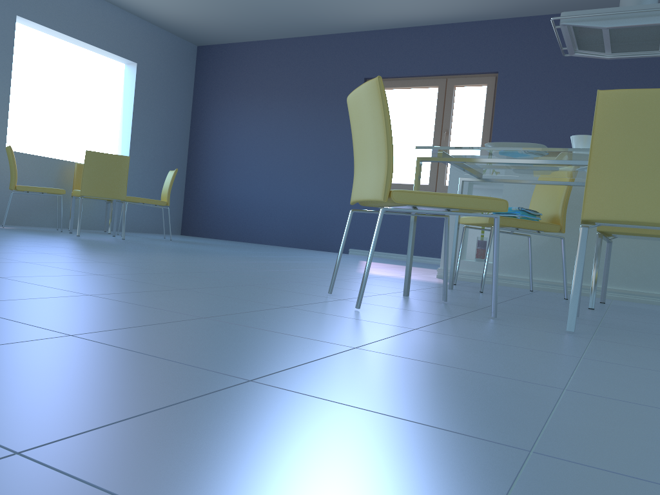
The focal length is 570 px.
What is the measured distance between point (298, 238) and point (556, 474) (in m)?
6.19

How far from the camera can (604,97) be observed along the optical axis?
1.61 meters

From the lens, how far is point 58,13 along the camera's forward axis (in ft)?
18.8

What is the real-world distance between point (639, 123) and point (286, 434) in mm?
1425

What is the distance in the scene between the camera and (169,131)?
23.7 ft

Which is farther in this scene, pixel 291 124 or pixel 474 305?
pixel 291 124

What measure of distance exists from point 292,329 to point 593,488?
80 centimetres

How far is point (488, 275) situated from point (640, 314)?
1.11 meters

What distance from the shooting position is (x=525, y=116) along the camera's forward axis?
5.56 m

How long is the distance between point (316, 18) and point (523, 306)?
15.7 ft

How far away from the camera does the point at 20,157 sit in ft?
18.2

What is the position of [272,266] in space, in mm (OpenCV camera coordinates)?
(-328, 108, 3250)

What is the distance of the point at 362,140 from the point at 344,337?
2.72ft

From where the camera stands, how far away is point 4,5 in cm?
526

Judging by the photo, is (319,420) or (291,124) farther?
(291,124)

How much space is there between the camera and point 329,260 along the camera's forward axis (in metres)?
4.64

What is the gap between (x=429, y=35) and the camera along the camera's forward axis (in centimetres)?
603

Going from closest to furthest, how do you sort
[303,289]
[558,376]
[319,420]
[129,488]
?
[129,488], [319,420], [558,376], [303,289]

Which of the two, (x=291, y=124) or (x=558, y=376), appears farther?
(x=291, y=124)

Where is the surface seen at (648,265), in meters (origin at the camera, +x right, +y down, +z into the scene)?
(1.74, 0.10, 3.12)

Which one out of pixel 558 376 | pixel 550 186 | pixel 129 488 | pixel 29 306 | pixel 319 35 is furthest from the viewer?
pixel 319 35

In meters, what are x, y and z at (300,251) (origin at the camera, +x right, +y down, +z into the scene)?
(-0.31, 0.04, 6.00)

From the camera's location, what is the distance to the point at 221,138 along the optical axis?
7.30 metres
